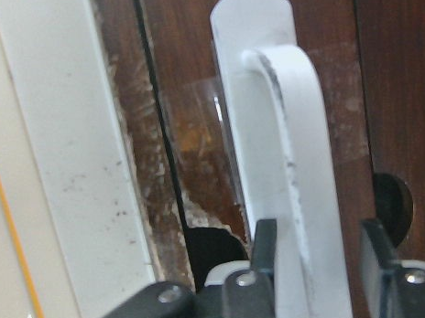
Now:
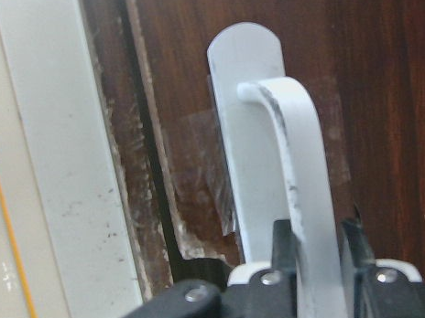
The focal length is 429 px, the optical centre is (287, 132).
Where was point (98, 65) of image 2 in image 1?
[98, 14]
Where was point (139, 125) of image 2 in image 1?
[148, 87]
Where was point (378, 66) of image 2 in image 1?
out of view
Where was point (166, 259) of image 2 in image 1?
[182, 244]
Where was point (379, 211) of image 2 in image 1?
out of view
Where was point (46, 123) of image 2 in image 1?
[41, 83]
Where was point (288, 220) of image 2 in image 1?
moved
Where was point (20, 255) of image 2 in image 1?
[19, 233]
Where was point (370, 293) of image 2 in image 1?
on the gripper
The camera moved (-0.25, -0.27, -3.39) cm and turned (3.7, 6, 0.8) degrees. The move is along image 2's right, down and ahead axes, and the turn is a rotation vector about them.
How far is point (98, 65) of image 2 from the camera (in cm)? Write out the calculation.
In image 1: (98, 14)
Lens distortion: small
With the camera's turn undone = (98, 14) rotated by (-3.7, -6, -0.8) degrees = (44, 41)
Shift in x = 44 - 98 = -54 px
Pixels from centre = 44 - 287 = -243 px
Depth = (focal length · move right - pixels from centre · move ahead) / shift = (429 · (-0.25) - (-243) · (-3.39)) / (-54) = (-107.25 - 823.77) / (-54) = -931.02 / (-54) = 17.2 cm
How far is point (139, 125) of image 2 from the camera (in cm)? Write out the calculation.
In image 1: (148, 87)
Lens distortion: small
With the camera's turn undone = (148, 87) rotated by (-3.7, -6, -0.8) degrees = (97, 116)
Shift in x = 97 - 139 = -42 px
Pixels from centre = 97 - 287 = -190 px
Depth = (focal length · move right - pixels from centre · move ahead) / shift = (429 · (-0.25) - (-190) · (-3.39)) / (-42) = (-107.25 - 644.1) / (-42) = -751.35 / (-42) = 17.9 cm
